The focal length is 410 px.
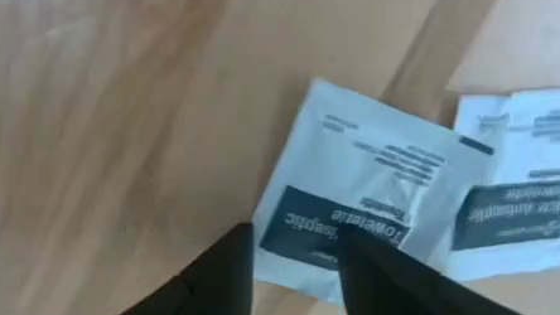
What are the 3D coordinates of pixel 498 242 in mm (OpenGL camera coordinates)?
(73, -28, -138)

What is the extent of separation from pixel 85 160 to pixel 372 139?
0.078 metres

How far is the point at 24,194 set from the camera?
0.105 m

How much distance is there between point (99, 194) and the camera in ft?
0.358

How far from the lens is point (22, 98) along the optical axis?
0.097 meters

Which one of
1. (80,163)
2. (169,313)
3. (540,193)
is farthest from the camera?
(540,193)

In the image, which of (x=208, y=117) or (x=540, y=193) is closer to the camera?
(x=208, y=117)

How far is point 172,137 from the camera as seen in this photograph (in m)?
0.108

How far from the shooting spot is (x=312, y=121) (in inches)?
4.43

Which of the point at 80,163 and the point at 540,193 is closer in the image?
the point at 80,163

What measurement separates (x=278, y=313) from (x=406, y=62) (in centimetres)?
8.7

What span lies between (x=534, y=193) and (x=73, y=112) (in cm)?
13.9

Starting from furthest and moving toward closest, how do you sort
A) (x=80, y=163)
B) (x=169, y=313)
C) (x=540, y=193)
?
(x=540, y=193) → (x=80, y=163) → (x=169, y=313)

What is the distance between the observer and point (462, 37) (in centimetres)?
11.4

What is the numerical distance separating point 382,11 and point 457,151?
4.6 cm

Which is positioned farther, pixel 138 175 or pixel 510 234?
pixel 510 234

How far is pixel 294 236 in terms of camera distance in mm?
120

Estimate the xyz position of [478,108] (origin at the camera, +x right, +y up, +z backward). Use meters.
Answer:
(0.057, 0.014, -0.121)

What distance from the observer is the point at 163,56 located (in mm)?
100

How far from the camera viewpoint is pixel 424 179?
0.122m

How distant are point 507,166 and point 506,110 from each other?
1.8 centimetres

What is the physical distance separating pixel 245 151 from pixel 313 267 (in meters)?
0.042

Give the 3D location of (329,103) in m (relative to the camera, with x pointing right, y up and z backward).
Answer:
(0.013, 0.014, -0.112)
